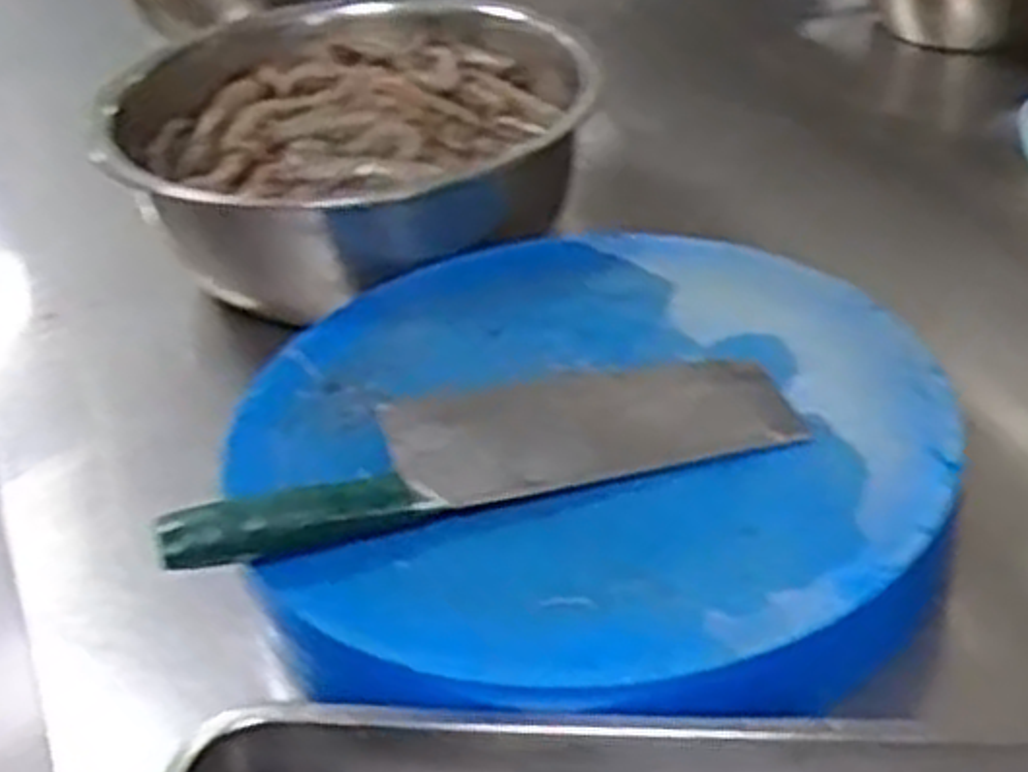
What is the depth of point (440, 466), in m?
0.75
